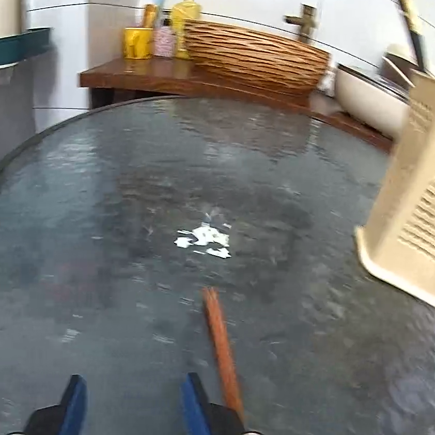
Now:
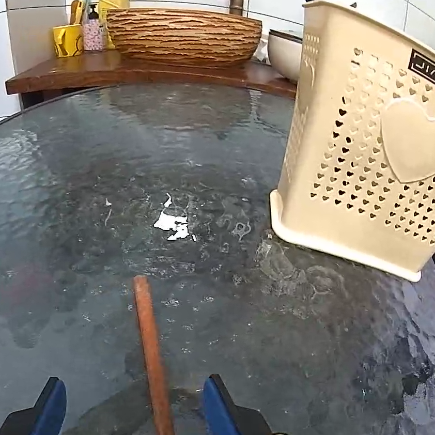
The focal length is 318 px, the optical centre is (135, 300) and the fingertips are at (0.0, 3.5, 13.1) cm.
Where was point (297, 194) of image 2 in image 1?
[389, 236]
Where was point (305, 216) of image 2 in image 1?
[390, 255]
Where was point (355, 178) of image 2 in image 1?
out of view
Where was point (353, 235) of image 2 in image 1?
[424, 277]
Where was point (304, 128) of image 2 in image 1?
[405, 184]
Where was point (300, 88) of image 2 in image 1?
[402, 147]
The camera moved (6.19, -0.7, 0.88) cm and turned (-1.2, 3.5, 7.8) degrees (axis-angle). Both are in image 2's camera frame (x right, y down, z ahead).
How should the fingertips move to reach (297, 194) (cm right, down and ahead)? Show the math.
In image 1: (389, 236)
Lens distortion: too large to triangulate
Estimated depth: about 16.6 cm
Right of the camera: about 9.8 cm
Down from the camera: about -6.4 cm
Offset = (right, down, depth) - fingertips = (9.8, -6.4, 16.6) - (0.0, 3.5, 13.1) = (9.8, -9.9, 3.5) cm
Between the fingers? no
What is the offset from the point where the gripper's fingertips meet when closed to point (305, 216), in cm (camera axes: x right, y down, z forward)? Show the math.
In image 1: (390, 255)
Lens distortion: too large to triangulate
Estimated depth: about 17.5 cm
Right of the camera: about 10.7 cm
Down from the camera: about -5.3 cm
Offset = (right, down, depth) - fingertips = (10.7, -5.3, 17.5) - (0.0, 3.5, 13.1) = (10.7, -8.8, 4.4) cm
Between the fingers? no
